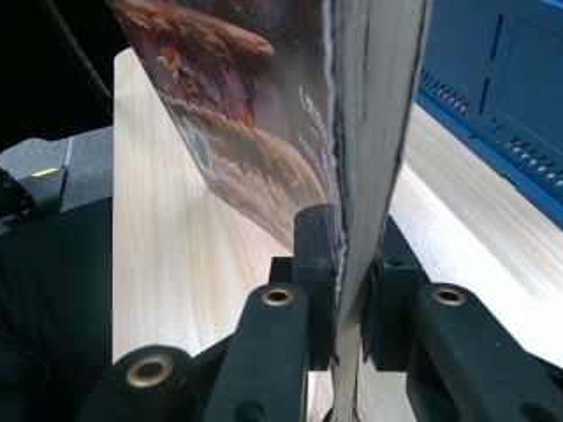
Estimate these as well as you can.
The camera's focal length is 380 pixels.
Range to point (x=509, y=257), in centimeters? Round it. Looks like 19 cm.
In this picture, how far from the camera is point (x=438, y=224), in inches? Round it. Roughly 8 in from the viewpoint.
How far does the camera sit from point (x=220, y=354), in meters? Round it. Roughly 0.07 m.
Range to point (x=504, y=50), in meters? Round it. Somewhere near 0.19 m.
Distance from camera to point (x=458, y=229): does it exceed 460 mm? no
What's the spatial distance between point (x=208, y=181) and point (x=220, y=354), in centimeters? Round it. My estimate is 19 cm.
